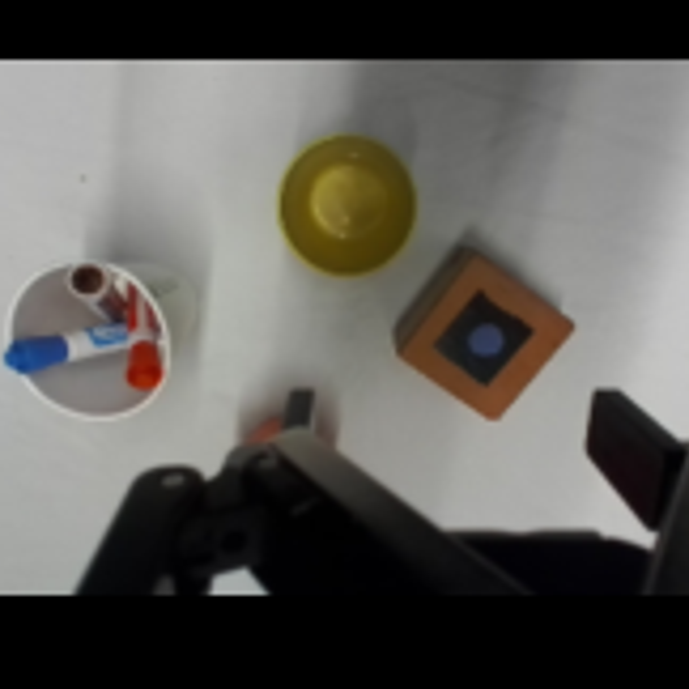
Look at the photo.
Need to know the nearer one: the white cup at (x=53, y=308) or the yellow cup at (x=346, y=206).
The white cup
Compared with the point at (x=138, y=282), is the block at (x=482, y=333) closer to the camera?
No
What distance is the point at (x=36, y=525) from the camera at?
Roughly 0.449 metres
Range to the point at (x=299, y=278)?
Roughly 0.387 metres
